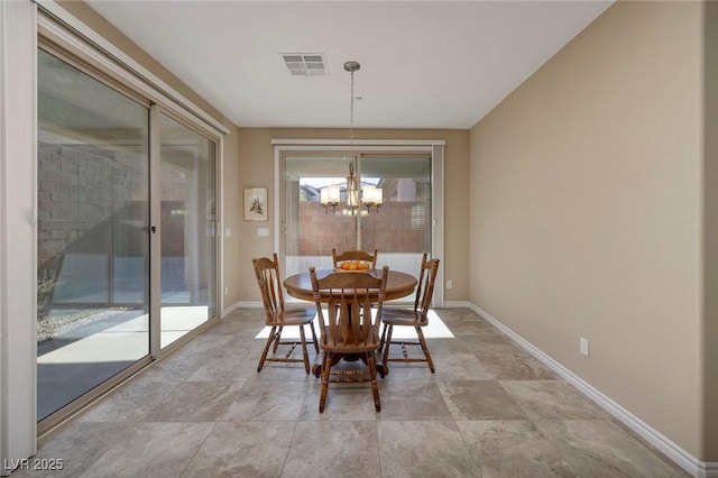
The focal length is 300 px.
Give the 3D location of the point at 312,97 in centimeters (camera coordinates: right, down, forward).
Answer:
(-51, -156, 328)

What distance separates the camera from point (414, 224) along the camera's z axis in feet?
15.1

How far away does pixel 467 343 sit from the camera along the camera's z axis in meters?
3.08

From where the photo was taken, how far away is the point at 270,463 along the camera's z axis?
1.52m

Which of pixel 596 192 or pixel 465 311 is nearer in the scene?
pixel 596 192

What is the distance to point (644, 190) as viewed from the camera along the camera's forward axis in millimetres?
1697

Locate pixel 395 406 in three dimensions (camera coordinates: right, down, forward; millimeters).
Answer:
(244, 1122, 2002)

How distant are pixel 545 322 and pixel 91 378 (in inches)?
140

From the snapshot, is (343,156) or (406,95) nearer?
(406,95)

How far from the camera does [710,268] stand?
142cm

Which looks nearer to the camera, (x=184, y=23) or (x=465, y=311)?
(x=184, y=23)

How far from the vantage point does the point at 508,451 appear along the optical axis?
1.61m

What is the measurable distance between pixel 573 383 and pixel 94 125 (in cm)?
395

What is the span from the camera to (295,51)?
7.99ft

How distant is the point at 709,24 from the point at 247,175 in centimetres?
445

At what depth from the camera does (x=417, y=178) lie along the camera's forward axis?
4.59 m

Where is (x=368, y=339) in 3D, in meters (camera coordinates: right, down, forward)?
(0.07, 0.69, 2.06)

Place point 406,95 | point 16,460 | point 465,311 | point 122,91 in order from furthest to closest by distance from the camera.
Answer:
point 465,311
point 406,95
point 122,91
point 16,460

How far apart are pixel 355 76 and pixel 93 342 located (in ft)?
9.90

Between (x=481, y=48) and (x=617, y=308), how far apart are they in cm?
212

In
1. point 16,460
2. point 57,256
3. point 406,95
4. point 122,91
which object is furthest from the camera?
point 406,95

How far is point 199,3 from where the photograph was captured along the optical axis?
6.40 feet

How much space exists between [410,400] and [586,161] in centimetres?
210
